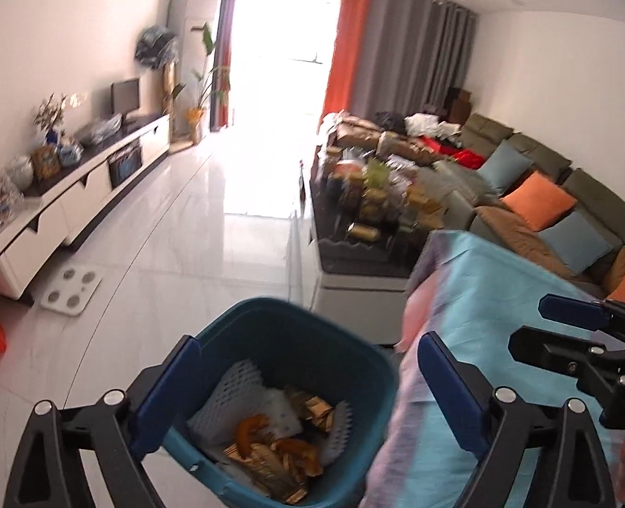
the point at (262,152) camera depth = 111 inches.
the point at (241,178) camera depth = 88 inches.
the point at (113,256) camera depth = 49 inches.
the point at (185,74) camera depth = 95 inches.
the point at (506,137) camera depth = 80 inches.
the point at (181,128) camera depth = 107 inches.
